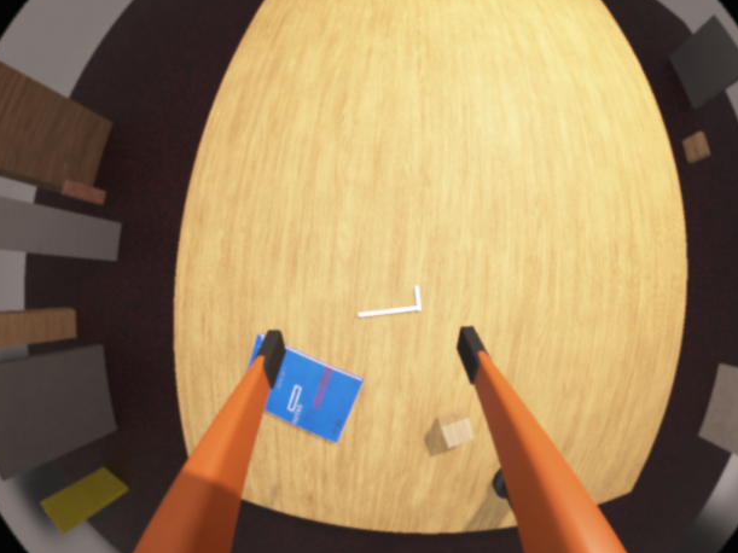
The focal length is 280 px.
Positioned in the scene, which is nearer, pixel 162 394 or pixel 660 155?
pixel 660 155

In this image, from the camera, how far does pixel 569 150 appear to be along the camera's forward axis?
0.35 meters

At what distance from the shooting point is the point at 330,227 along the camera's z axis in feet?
1.27

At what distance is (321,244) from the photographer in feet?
1.27

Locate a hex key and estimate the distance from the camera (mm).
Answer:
[396,309], 369 mm

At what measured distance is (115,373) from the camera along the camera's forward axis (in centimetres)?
115.0

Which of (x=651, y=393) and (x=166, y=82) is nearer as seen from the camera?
(x=651, y=393)

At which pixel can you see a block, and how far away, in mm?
(455, 428), 323 mm

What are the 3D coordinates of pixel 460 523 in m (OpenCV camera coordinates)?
(0.171, 0.466, 0.349)

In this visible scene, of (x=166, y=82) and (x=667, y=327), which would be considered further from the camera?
(x=166, y=82)

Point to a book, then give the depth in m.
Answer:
(312, 393), 0.370 m

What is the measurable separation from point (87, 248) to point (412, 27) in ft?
5.69

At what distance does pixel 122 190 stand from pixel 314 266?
1.75m

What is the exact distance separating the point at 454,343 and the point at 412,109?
36.6 cm

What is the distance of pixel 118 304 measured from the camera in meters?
1.15

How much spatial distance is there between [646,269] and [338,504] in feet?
2.35

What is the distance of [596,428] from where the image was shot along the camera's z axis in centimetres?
32.9

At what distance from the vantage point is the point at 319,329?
384 mm

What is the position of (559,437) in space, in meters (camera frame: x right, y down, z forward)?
(0.330, 0.281, 0.338)

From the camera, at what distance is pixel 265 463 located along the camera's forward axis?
0.39 m
